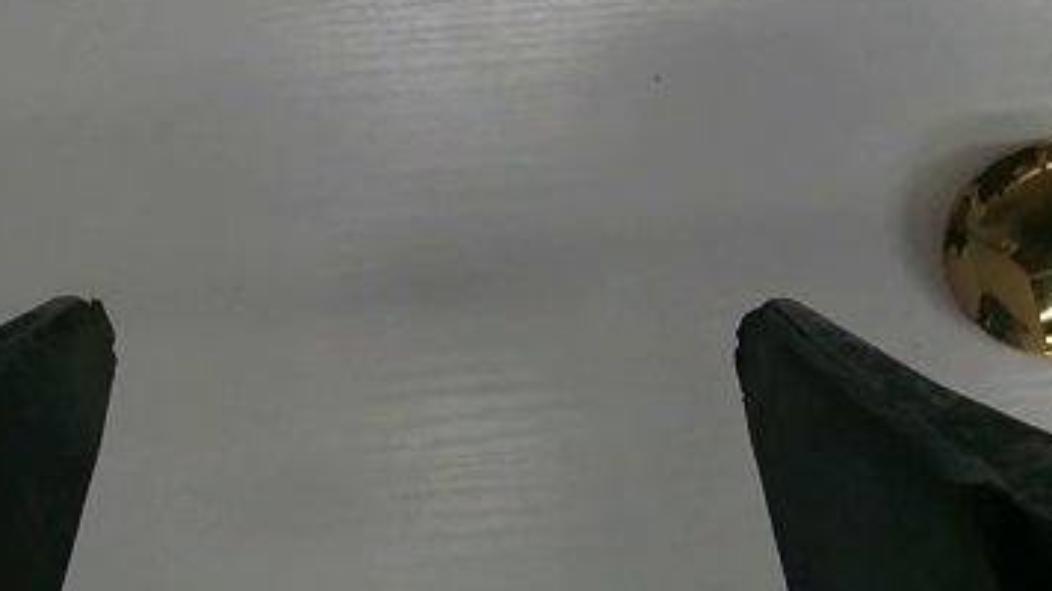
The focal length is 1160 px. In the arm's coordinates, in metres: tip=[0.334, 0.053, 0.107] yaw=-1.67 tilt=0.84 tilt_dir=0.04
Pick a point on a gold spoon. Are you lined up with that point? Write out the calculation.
Gold spoon: pixel (1050, 243)
Going straight down, the gripper lands at: (511, 234)
Error right in the image ≈ 0.098 m
Error up in the image ≈ 0.002 m
Image right, in the arm's axes = (cos(yaw), sin(yaw)) = (cos(-1.67), sin(-1.67)) = (-0.099, -0.995)
Image up, in the arm's axes = (-sin(yaw), cos(yaw)) = (0.995, -0.099)
Move = error right · image right + error up · image up = 0.098 · (-0.099, -0.995) + 0.002 · (0.995, -0.099) = (-0.008, -0.098) m
Target = tip + move = (0.334, 0.053) + (-0.008, -0.098) = (0.326, -0.045) m
Length of the move = √((-0.008)² + (-0.098)²) = 0.098 m
Lined up (within 0.02 m)? 0.098 ≥ 0.02, so no
